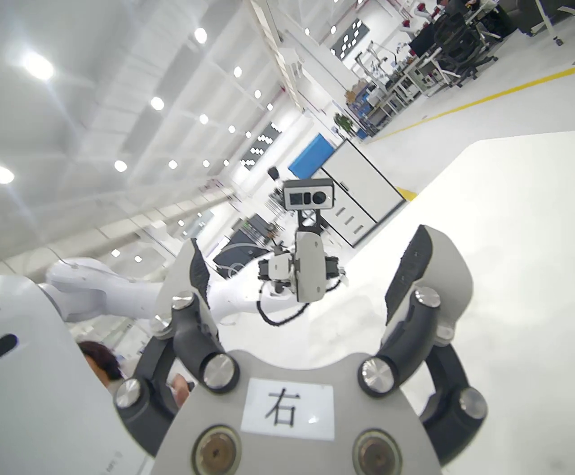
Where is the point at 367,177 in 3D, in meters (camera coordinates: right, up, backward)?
(0.758, 0.486, -2.124)

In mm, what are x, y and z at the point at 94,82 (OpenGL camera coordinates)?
(-2334, 1676, -2226)

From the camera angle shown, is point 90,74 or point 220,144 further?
point 220,144

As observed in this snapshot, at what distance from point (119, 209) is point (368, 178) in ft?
14.383

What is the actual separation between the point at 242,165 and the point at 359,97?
3.515m

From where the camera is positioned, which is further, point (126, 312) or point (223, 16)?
point (223, 16)

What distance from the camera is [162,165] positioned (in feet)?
13.344

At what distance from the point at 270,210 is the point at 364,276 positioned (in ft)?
16.521

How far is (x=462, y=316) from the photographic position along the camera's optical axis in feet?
0.809

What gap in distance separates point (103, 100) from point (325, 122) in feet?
15.481

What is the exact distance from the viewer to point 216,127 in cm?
462.3

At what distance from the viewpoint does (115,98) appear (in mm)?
2546

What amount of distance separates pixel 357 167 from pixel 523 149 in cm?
185.3

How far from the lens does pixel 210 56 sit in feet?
10.750

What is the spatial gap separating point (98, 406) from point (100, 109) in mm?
3535

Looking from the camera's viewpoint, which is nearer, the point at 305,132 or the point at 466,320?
the point at 466,320

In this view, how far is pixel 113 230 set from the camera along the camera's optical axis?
3720 millimetres

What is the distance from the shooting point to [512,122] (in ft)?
5.314

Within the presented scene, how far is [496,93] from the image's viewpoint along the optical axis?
2.183m

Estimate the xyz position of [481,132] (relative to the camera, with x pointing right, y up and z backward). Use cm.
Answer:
(181.2, 88.9, -193.6)

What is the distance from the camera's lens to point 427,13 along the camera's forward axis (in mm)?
4305

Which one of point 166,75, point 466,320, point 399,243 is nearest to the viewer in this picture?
point 466,320

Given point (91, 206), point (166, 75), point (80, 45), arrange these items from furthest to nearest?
point (91, 206), point (166, 75), point (80, 45)
